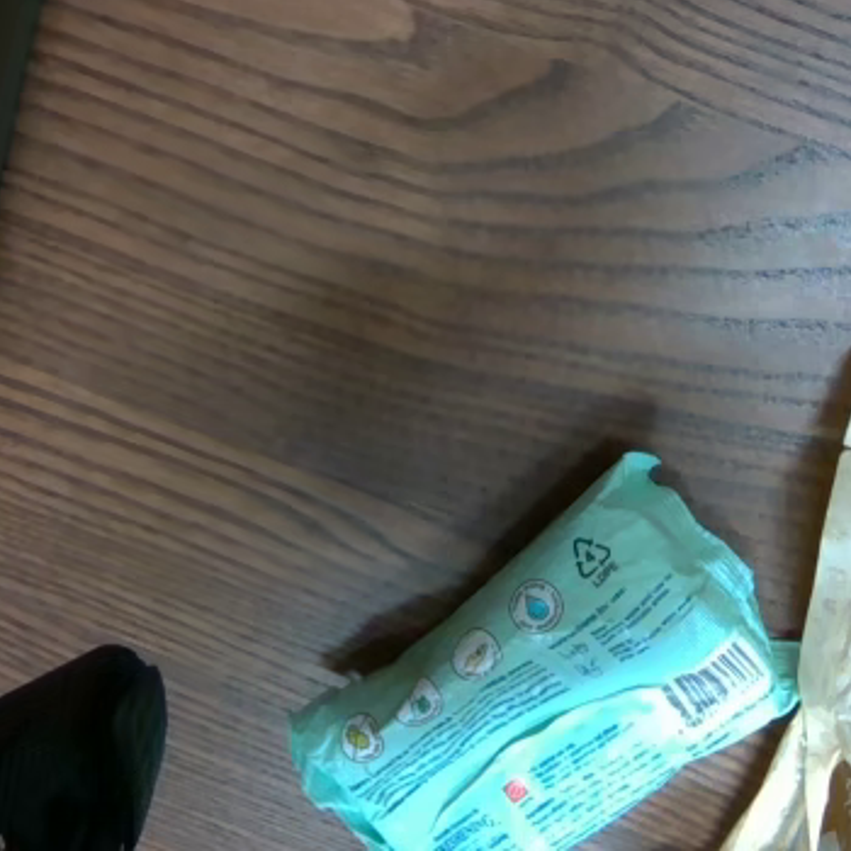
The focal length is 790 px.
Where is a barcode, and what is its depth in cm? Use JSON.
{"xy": [701, 691], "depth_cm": 19.7}
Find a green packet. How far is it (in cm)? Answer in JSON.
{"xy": [604, 667], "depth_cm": 19.4}
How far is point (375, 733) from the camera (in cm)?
20.2
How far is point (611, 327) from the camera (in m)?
0.201
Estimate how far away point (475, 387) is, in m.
0.208
